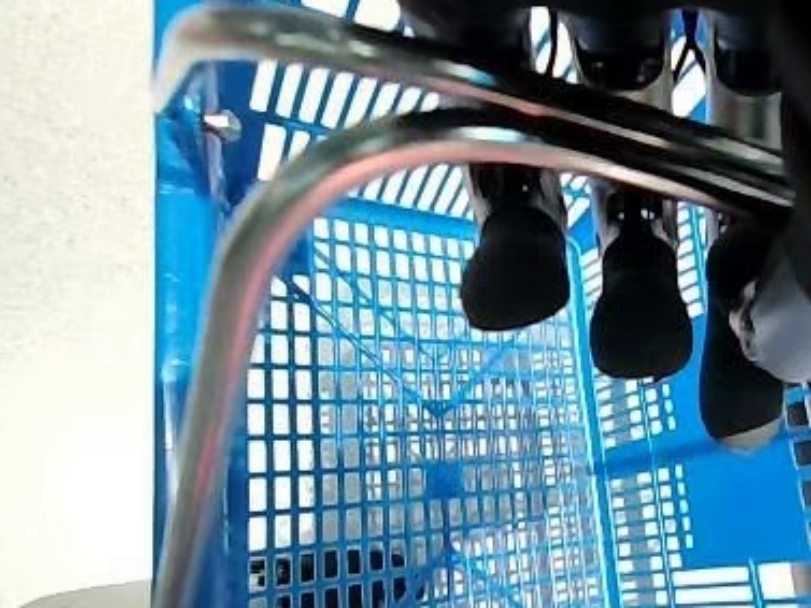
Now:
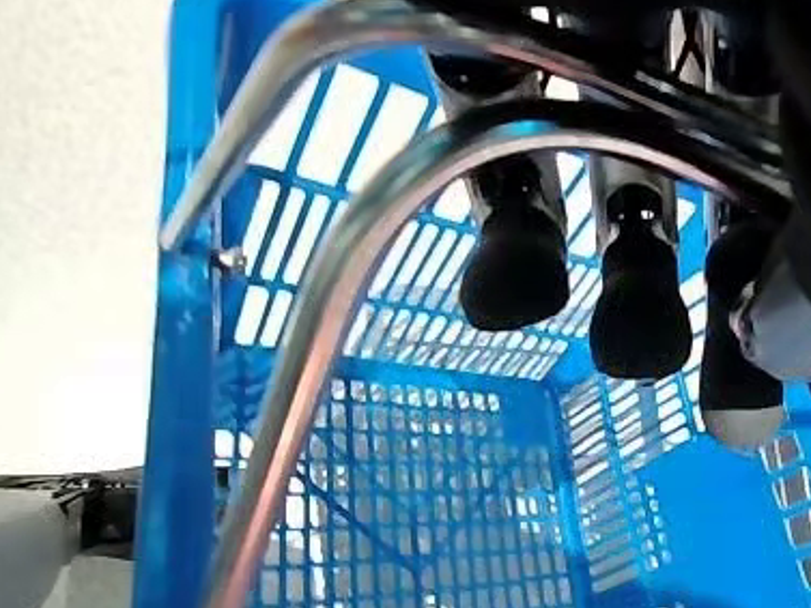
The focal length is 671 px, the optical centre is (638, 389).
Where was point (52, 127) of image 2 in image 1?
hidden
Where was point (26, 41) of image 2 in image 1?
hidden
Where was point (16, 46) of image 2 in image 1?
hidden
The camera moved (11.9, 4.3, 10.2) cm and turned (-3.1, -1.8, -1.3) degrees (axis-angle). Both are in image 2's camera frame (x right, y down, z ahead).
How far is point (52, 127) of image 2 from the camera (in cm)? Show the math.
In image 1: hidden, so can't triangulate
Depth by eye ≈ 67.2 cm
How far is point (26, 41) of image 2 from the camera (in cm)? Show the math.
In image 1: hidden, so can't triangulate
Depth by eye ≈ 66.6 cm
